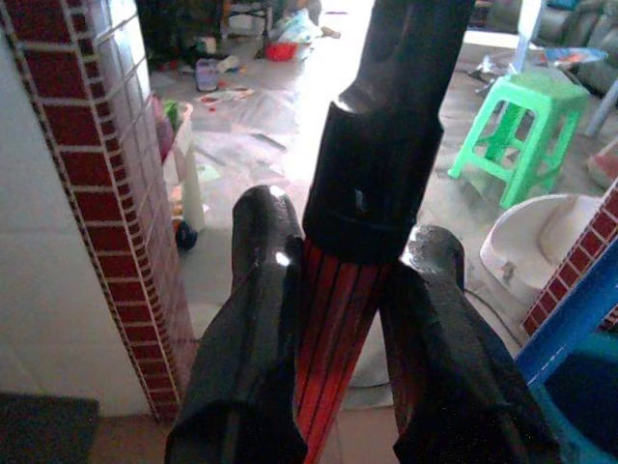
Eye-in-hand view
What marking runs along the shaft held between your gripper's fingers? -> Thin dark lengthwise lines
Judging from the image, how far is the spot at (144, 273) from the point at (332, 318)? (in cm) -> 49.8
Need depth of the point at (332, 318) from the camera. (in cm) -> 8.7
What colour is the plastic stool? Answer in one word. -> Green
Could you estimate how far the spot at (419, 262) is from the camera? (in cm) -> 8.1
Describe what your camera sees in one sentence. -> A black gripper holds a dark red, black-lined shaft with a glossy black top, in front of a cluttered room with a plastic stool, a white basin and tiled edging.
